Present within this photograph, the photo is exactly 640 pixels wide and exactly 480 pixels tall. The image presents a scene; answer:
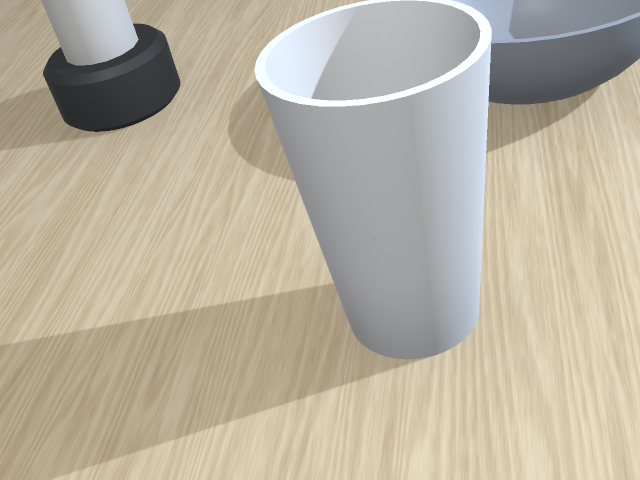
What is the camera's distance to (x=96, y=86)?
1.349ft

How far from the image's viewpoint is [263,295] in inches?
11.78

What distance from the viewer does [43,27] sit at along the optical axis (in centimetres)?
58.7

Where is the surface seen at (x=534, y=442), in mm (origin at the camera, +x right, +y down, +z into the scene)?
(62, 58, 226)

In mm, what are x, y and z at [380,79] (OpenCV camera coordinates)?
(19, -52, 251)

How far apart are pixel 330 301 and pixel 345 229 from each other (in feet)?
0.230

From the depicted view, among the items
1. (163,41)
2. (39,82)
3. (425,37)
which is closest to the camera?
(425,37)

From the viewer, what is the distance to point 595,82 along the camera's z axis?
0.339 metres

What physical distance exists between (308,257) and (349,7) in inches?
4.24

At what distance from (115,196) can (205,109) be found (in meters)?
0.082

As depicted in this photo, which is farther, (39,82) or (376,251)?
(39,82)

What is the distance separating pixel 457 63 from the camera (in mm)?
233

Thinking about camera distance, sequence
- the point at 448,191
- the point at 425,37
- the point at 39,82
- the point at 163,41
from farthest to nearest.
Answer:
the point at 39,82 → the point at 163,41 → the point at 425,37 → the point at 448,191

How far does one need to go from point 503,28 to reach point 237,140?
6.16 inches

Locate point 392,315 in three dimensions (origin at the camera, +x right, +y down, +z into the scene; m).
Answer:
(0.023, 0.024, 0.245)

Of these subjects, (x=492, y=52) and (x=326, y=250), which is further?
(x=492, y=52)

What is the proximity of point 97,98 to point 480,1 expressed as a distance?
0.697ft

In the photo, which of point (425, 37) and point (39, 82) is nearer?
point (425, 37)

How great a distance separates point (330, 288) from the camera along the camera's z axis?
0.968 feet

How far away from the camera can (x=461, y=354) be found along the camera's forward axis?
0.844 ft

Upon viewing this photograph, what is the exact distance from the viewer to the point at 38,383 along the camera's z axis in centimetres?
28.5

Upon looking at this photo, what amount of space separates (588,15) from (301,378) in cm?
26.1

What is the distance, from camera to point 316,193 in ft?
0.724
